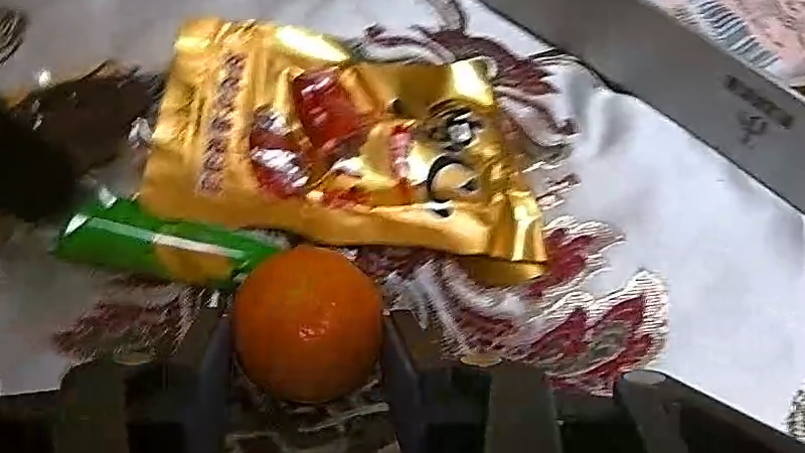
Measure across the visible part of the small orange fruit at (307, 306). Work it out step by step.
Real span ≈ 3.1 cm
Edges: (307, 246), (307, 403)
Span in the image = 403 − 246 = 157 px
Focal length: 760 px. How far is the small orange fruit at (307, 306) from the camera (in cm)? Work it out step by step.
Depth = focal length × real span / span in the image = 760 × 3.1 / 157 = 15.0 cm
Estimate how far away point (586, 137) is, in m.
0.21
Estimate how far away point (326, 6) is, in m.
0.24
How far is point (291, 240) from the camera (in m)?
0.18
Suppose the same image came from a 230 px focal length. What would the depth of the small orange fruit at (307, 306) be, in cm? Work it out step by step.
Depth = focal length × real span / span in the image = 230 × 3.1 / 157 = 4.5 cm
